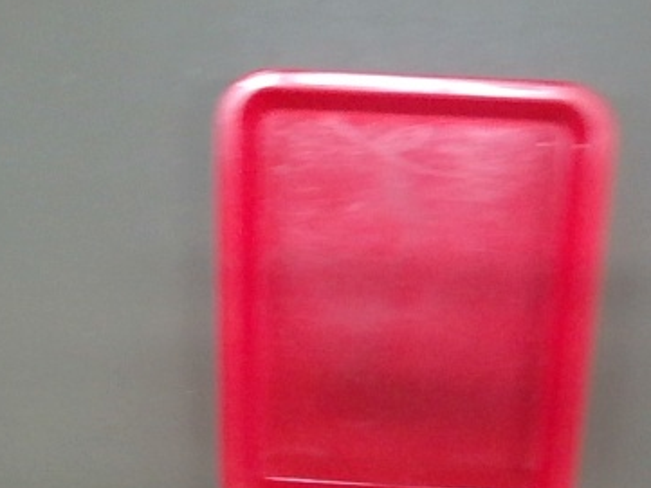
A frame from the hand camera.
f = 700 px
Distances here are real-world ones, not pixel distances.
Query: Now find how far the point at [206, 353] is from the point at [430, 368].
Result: 17.3 centimetres
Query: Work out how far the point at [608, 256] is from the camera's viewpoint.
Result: 49.5 centimetres
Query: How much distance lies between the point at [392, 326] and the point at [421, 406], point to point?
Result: 6.7 centimetres
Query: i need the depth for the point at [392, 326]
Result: 52.1 centimetres
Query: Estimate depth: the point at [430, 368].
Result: 52.2 centimetres
